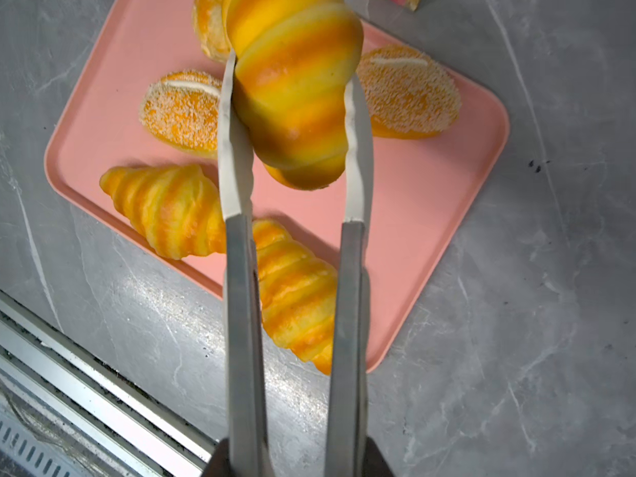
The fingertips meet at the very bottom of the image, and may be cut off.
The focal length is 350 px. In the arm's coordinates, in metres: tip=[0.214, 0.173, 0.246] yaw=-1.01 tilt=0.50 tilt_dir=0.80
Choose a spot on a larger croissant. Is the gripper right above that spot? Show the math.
Larger croissant: pixel (293, 28)
Where the gripper would land: (290, 456)
Gap right in the picture ≈ 0.000 m
Gap up in the picture ≈ 0.119 m
Picture right, in the arm's axes = (cos(yaw), sin(yaw)) = (cos(-1.01), sin(-1.01)) = (0.532, -0.847)
Picture up, in the arm's axes = (-sin(yaw), cos(yaw)) = (0.847, 0.532)
Move = gap right × picture right + gap up × picture up = 0.000 × (0.532, -0.847) + 0.119 × (0.847, 0.532) = (0.101, 0.063) m
New position = tip + move = (0.214, 0.173) + (0.101, 0.063) = (0.315, 0.236) m
Distance to move = √(0.101² + 0.063²) = 0.119 m
Lined up (within 0.02 m)? 0.119 ≥ 0.02, so no
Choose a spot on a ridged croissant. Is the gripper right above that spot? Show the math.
Ridged croissant: pixel (166, 199)
Where the gripper would land: (290, 456)
Gap right in the picture ≈ -0.130 m
Gap up in the picture ≈ 0.102 m
Picture right, in the arm's axes = (cos(yaw), sin(yaw)) = (cos(-1.01), sin(-1.01)) = (0.532, -0.847)
Picture up, in the arm's axes = (-sin(yaw), cos(yaw)) = (0.847, 0.532)
Move = gap right × picture right + gap up × picture up = -0.130 × (0.532, -0.847) + 0.102 × (0.847, 0.532) = (0.017, 0.164) m
New position = tip + move = (0.214, 0.173) + (0.017, 0.164) = (0.231, 0.337) m
Distance to move = √(0.017² + 0.164²) = 0.165 m
Lined up (within 0.02 m)? 0.165 ≥ 0.02, so no
